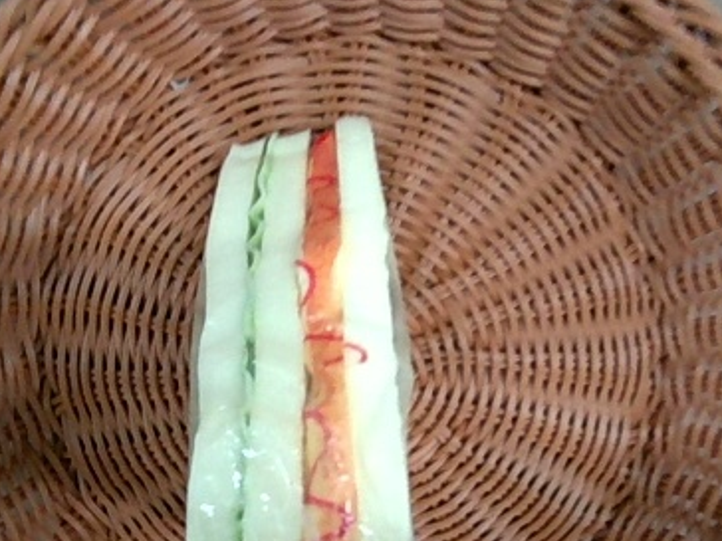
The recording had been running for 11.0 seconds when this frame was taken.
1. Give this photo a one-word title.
Sandwich
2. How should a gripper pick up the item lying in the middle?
Grip it gently by its sides, since it looks soft and could get squashed.
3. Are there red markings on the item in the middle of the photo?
Yes, red squiggly lines.
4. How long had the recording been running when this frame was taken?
It had been running for 11.0 seconds.
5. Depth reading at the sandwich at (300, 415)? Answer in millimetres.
I'd estimate 181 millimeters.
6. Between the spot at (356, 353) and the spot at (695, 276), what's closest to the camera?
The spot at (356, 353) sits closer.
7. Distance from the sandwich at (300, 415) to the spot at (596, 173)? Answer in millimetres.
Looks like 140 millimeters.
